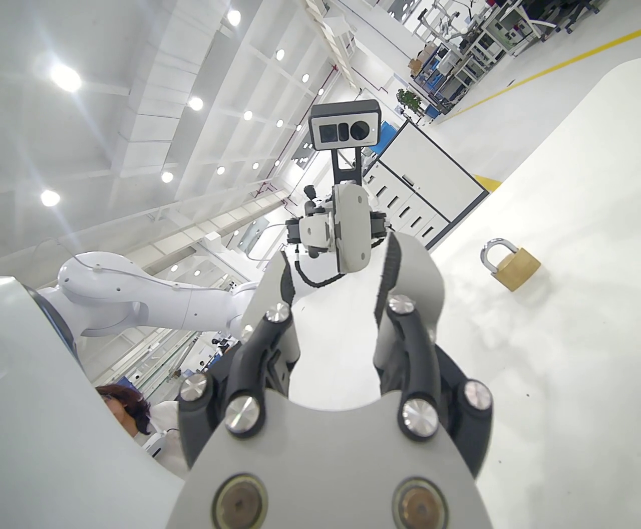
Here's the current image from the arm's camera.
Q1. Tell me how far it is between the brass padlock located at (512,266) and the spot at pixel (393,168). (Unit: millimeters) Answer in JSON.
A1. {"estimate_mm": 1948}

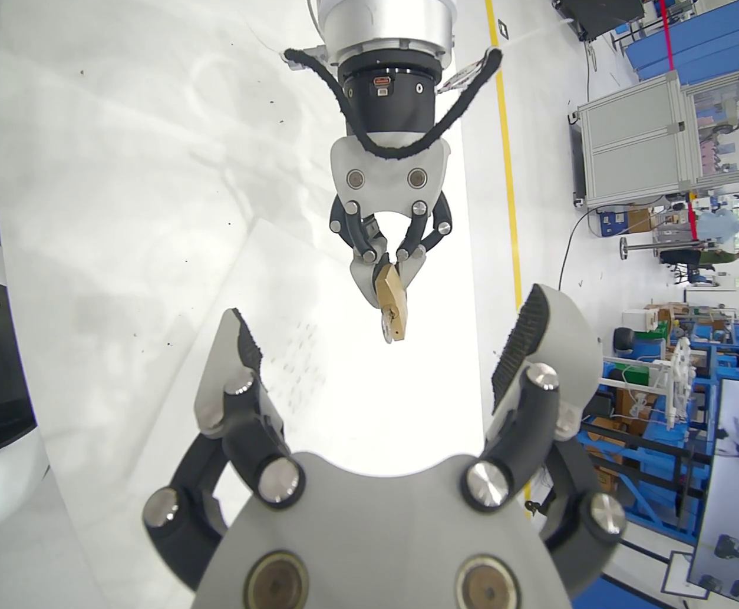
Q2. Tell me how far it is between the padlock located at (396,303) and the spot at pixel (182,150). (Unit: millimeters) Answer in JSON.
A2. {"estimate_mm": 278}

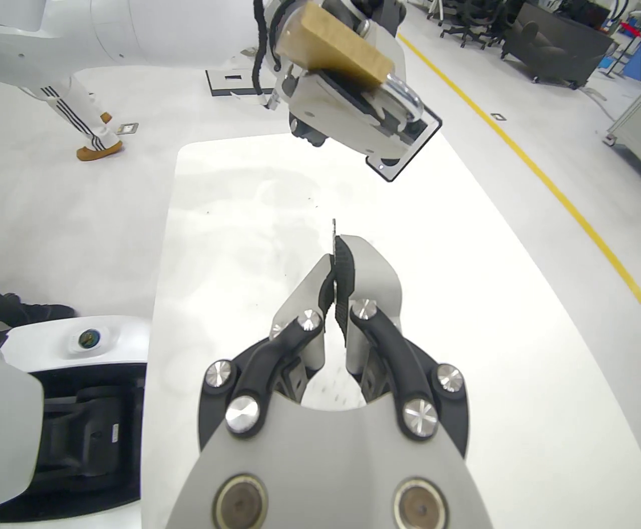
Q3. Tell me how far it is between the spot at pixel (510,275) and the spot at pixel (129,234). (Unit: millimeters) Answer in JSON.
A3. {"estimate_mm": 1634}

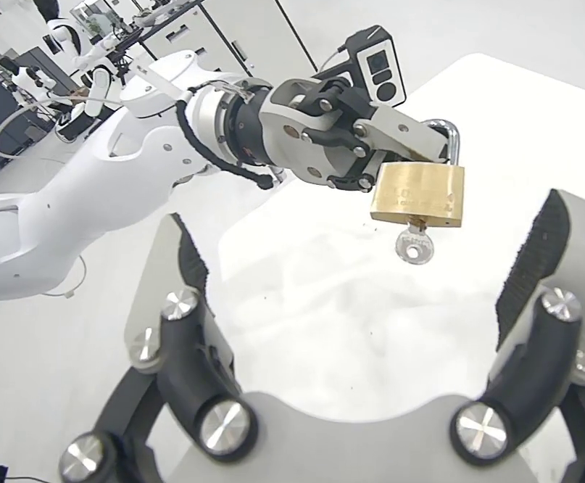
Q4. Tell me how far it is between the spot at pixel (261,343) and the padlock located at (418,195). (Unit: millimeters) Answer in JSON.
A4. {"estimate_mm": 367}

